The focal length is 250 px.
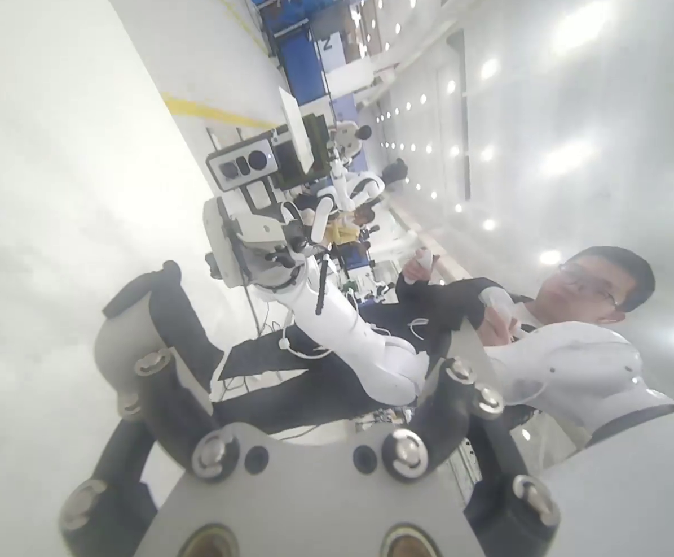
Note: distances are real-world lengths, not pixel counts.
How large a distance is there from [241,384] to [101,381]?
1.385 metres

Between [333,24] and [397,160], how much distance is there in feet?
12.425

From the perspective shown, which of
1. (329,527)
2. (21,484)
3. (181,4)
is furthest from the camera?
(181,4)

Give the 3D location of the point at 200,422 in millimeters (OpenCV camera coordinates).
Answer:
(-37, 39, 65)

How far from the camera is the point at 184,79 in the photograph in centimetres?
176.9

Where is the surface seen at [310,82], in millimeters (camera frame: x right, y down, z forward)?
(-533, -3732, 4799)

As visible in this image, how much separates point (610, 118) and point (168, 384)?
5603 mm

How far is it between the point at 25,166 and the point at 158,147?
0.719 ft

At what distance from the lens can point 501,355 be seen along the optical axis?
0.427 meters

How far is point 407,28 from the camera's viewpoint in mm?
5273

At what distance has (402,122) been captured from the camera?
631.0 centimetres

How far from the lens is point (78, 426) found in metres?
0.211

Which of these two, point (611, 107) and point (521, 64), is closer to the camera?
point (611, 107)

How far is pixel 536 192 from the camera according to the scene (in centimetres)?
483.6

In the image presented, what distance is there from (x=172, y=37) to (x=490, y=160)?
5.636 m

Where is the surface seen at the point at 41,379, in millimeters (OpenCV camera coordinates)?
(-254, 87, 195)

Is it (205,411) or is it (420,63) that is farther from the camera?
(420,63)

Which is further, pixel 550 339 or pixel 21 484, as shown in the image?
pixel 550 339

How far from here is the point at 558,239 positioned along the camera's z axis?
474.8cm

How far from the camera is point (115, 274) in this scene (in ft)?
0.925

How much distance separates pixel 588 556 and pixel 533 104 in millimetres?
5981

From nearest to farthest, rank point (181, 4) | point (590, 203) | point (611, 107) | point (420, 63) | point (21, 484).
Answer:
point (21, 484) < point (181, 4) < point (611, 107) < point (590, 203) < point (420, 63)

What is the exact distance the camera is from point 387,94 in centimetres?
605.9
